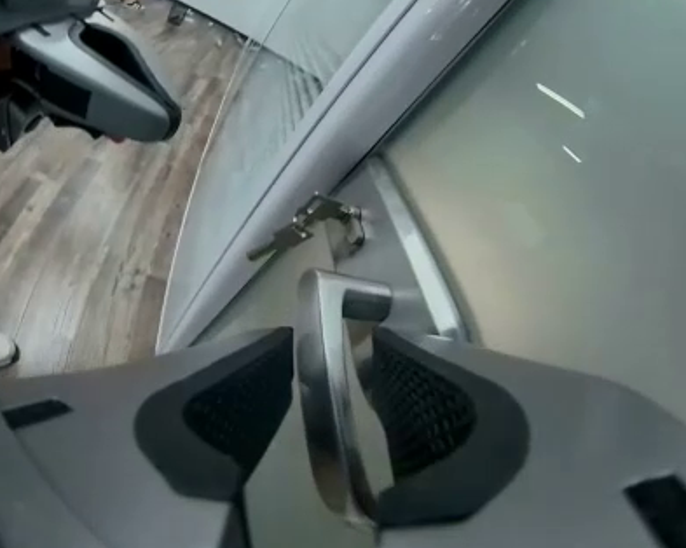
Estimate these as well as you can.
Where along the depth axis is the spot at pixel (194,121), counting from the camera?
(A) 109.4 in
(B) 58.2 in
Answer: B
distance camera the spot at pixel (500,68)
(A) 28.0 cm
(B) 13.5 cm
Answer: B
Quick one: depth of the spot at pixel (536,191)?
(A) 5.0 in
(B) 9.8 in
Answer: A
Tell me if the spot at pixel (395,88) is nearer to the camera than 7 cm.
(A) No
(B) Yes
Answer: A
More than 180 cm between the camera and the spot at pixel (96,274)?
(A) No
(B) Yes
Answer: A
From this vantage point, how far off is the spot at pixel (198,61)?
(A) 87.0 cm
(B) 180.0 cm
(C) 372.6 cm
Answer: B
